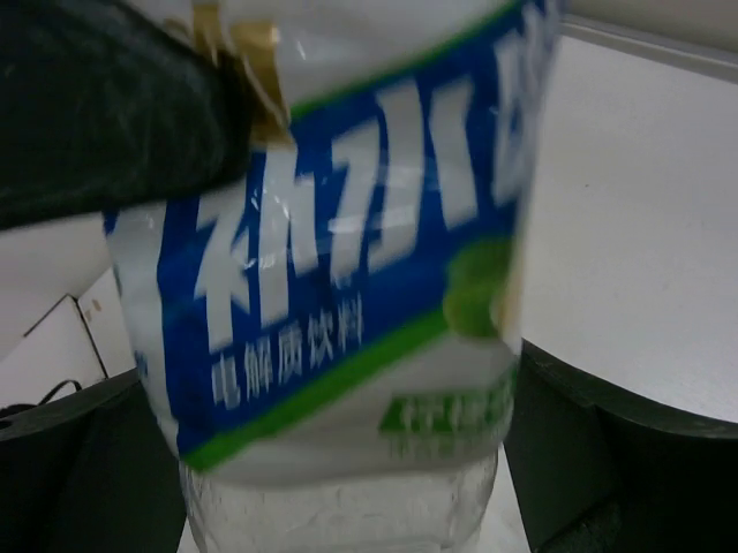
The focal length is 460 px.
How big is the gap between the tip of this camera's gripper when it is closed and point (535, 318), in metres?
0.296

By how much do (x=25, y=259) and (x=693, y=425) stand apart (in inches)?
30.38

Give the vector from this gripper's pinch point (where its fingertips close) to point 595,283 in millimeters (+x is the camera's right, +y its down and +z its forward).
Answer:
(201, -16, 246)

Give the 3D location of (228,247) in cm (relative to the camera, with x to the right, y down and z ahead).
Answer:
(-2.1, -0.5, 6.7)

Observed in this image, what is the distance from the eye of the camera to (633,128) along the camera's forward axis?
44.4 cm

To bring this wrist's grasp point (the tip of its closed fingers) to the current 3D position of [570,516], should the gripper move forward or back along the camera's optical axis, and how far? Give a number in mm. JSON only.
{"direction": "back", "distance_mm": 65}

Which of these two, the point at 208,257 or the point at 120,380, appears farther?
the point at 120,380

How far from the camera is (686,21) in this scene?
47.0 centimetres

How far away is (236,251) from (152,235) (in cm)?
1.4

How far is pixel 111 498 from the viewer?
0.268 ft

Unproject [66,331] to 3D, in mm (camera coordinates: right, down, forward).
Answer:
(-448, 76, 663)

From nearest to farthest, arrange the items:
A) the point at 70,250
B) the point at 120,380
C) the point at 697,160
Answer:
the point at 120,380, the point at 697,160, the point at 70,250

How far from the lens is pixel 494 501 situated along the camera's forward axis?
35.5cm

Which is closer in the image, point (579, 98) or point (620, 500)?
point (620, 500)

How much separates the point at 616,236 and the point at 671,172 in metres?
0.080

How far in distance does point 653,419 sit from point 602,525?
1.9 centimetres

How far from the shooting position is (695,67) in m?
0.447

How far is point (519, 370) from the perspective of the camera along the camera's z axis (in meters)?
0.112

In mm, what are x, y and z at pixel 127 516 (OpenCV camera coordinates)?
(-47, 46, 87)

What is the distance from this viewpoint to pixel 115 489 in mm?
83

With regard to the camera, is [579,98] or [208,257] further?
[579,98]

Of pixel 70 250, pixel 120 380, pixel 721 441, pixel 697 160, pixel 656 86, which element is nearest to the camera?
pixel 721 441

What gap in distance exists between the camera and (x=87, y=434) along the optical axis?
0.075m

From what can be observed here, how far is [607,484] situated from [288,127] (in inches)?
2.84

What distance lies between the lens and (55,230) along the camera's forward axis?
2.072 ft

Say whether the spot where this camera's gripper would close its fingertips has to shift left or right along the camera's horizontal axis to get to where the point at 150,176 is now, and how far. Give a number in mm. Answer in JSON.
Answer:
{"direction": "left", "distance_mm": 21}

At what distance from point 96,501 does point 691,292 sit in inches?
16.44
